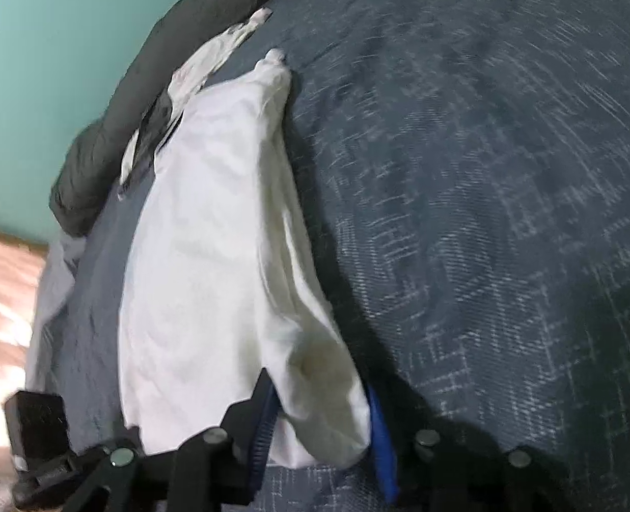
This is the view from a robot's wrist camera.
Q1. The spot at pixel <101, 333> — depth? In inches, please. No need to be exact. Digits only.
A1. 17

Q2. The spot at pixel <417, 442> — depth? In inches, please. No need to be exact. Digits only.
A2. 3

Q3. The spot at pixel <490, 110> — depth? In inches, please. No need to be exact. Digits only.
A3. 5

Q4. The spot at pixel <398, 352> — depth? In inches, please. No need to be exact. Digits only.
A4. 4

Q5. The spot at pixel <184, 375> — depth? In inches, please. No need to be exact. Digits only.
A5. 6

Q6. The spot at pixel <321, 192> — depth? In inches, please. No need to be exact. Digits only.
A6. 7

